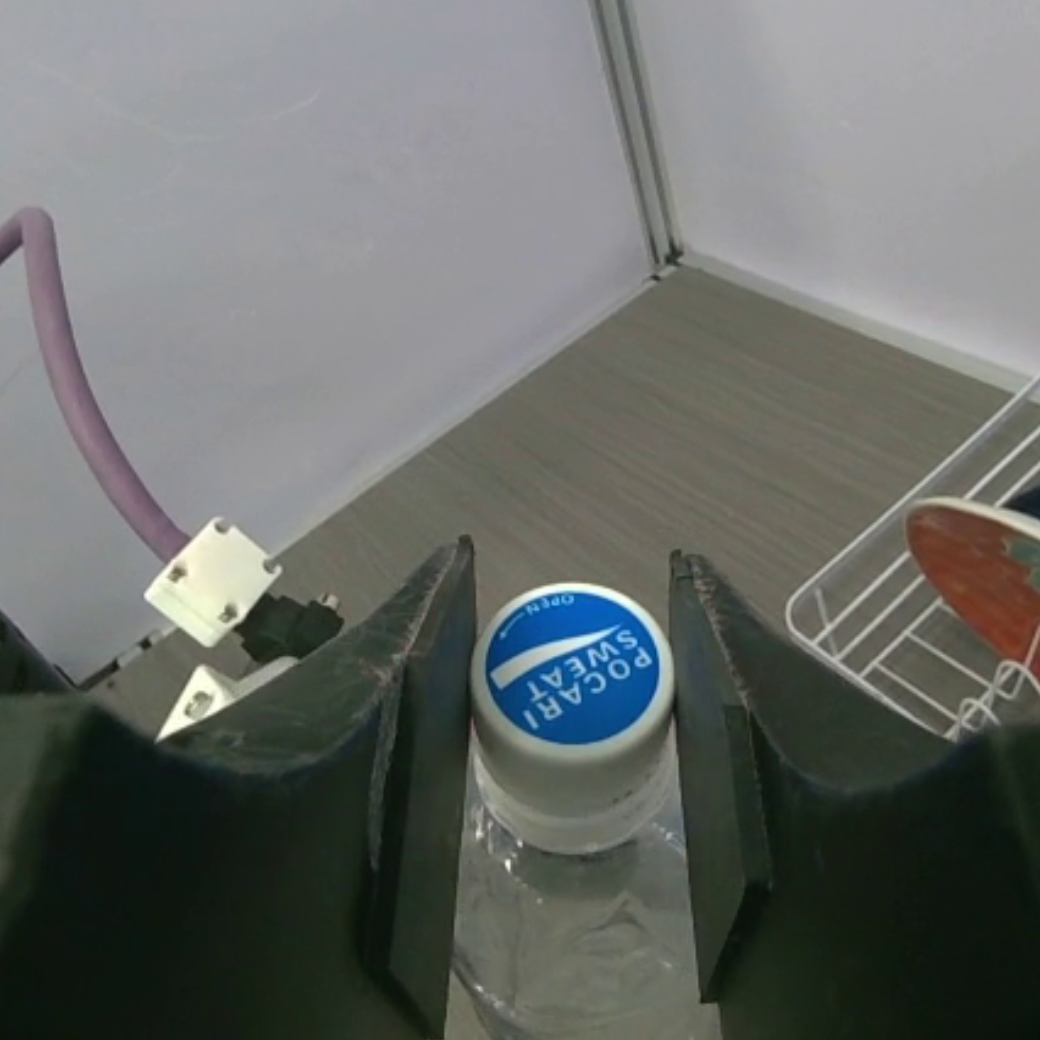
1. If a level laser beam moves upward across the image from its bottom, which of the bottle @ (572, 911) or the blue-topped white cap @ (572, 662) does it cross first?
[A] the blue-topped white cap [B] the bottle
B
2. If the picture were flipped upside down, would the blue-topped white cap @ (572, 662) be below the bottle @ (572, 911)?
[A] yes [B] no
A
